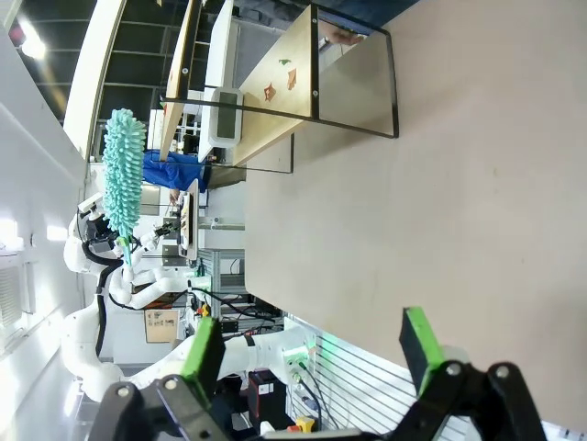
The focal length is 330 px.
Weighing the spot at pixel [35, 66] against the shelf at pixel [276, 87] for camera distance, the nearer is the shelf at pixel [276, 87].
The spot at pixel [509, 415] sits 73 millimetres from the camera.
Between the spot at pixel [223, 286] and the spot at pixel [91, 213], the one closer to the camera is the spot at pixel [91, 213].
